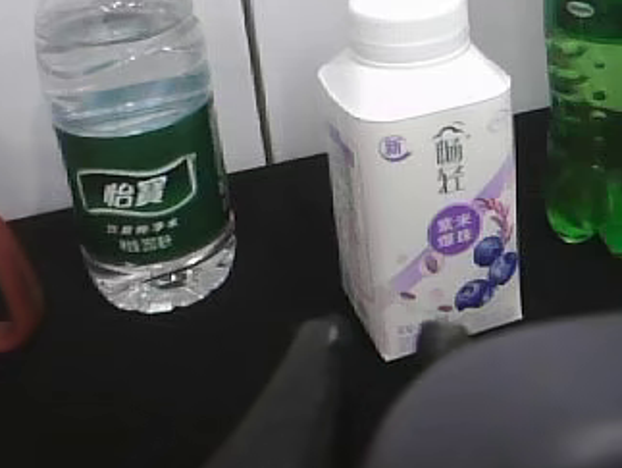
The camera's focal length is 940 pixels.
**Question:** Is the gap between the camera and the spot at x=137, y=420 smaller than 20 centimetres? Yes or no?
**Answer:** No

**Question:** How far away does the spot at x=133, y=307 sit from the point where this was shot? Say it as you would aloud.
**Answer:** Thirty-six centimetres

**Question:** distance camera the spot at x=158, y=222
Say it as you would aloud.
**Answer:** Thirty-four centimetres

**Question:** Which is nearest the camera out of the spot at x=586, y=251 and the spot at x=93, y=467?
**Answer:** The spot at x=93, y=467

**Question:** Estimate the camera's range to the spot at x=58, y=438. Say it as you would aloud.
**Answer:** Thirty-one centimetres

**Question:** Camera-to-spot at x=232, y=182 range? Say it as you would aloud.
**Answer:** Forty-four centimetres

